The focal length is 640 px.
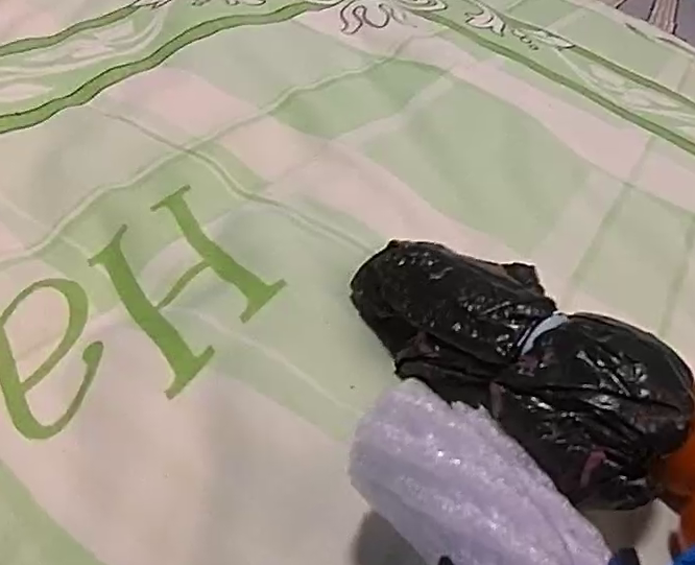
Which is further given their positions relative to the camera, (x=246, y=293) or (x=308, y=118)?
(x=308, y=118)

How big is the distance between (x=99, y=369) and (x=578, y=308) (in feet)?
0.590

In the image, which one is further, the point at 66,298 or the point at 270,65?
the point at 270,65

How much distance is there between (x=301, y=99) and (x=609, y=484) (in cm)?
25.2

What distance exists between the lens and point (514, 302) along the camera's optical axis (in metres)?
0.188

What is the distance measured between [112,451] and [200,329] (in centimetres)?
4.9

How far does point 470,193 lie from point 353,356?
129 mm

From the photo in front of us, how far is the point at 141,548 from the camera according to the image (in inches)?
5.60

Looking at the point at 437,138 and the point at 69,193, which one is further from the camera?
the point at 437,138

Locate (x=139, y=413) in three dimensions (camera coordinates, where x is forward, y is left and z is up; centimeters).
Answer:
(17.1, 6.0, -3.3)

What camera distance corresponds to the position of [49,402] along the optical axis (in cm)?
16.9

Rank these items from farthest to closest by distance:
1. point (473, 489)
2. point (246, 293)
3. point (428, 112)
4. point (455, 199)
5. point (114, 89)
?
point (428, 112), point (114, 89), point (455, 199), point (246, 293), point (473, 489)

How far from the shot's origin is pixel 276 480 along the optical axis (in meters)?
0.157

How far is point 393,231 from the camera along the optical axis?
0.842 ft

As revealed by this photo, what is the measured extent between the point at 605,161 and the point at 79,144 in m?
0.281

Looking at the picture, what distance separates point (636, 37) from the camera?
562 millimetres

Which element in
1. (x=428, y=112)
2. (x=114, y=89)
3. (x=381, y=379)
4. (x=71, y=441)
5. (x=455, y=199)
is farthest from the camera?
(x=428, y=112)

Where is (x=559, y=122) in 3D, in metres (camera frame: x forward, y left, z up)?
(0.373, -0.124, 0.102)

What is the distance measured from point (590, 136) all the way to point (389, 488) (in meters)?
0.313

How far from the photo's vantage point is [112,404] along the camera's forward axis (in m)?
0.172

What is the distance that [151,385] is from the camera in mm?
179

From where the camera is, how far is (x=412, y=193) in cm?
28.1

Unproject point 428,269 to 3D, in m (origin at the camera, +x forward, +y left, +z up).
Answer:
(0.201, -0.025, 0.004)
